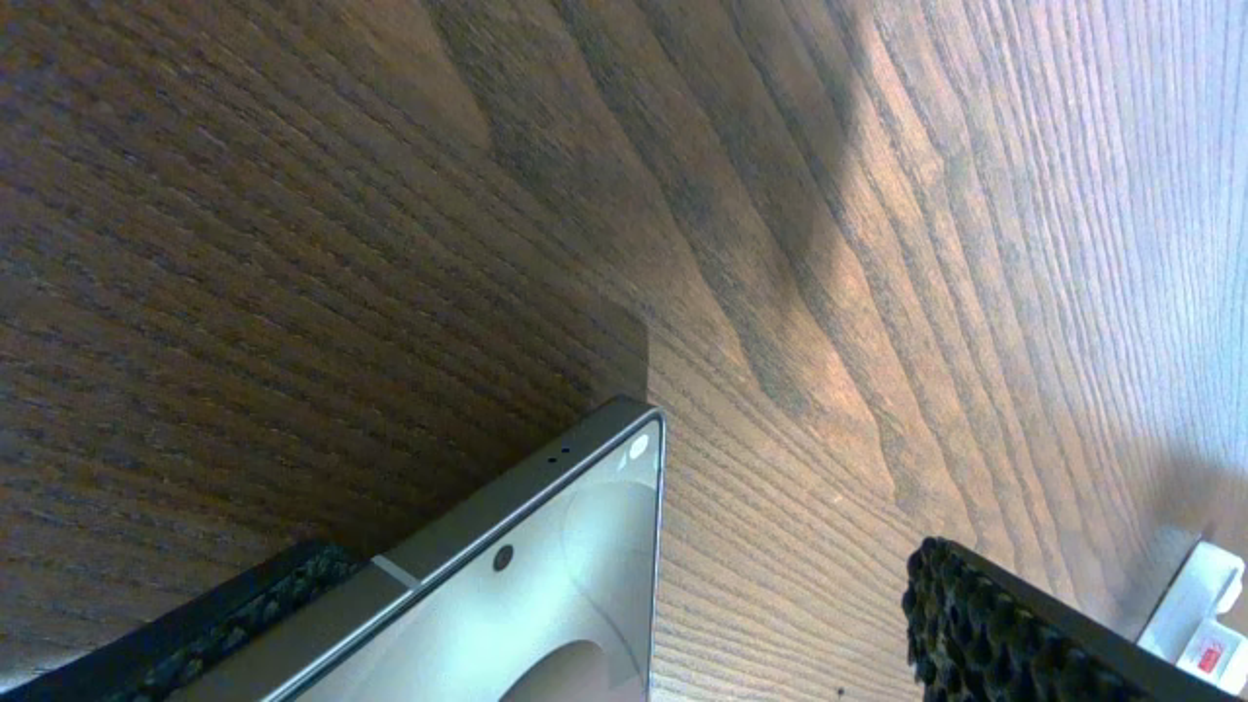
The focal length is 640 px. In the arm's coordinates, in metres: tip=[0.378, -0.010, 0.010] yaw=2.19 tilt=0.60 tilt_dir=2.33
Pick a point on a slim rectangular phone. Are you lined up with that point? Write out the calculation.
Slim rectangular phone: pixel (500, 613)
Where the gripper would land if it went straight down: (604, 555)
Error right in the image ≈ -0.020 m
Error up in the image ≈ 0.003 m
Image right, in the arm's axes = (cos(yaw), sin(yaw)) = (cos(2.19), sin(2.19)) = (-0.580, 0.814)
Image up, in the arm's axes = (-sin(yaw), cos(yaw)) = (-0.814, -0.580)
Move = error right * image right + error up * image up = -0.020 * (-0.580, 0.814) + 0.003 * (-0.814, -0.580) = (0.009, -0.018) m
New position = tip + move = (0.378, -0.010) + (0.009, -0.018) = (0.387, -0.028) m
Distance to move = sqrt(0.009^2 + (-0.018)^2) = 0.02012 m
Lined up (within 0.02 m)? 0.02012 >= 0.02, so no
